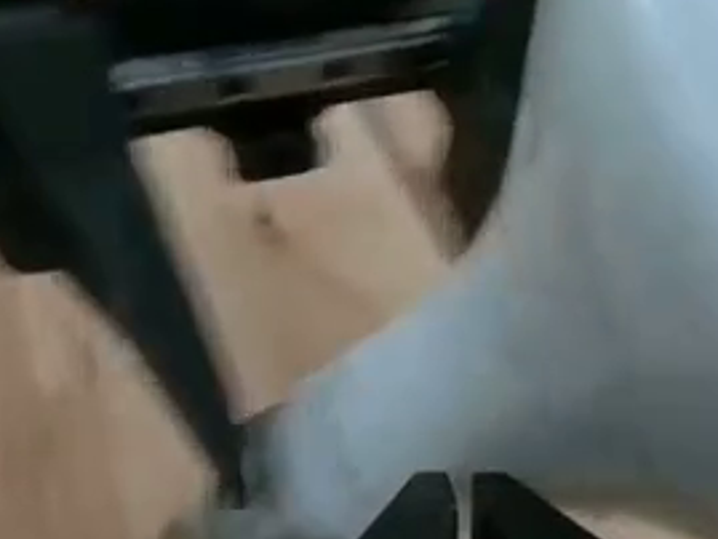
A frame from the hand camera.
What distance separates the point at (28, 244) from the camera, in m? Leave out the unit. 0.159
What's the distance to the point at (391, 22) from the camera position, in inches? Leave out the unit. 6.6
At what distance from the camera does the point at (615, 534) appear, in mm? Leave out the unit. 224
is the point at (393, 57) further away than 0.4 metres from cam no
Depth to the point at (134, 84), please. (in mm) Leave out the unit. 158
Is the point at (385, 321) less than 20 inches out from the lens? yes
